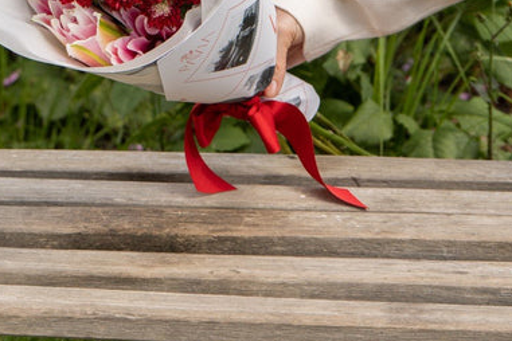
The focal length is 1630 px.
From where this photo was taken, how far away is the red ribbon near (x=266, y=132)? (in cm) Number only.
184.2

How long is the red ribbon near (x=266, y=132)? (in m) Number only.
0.224

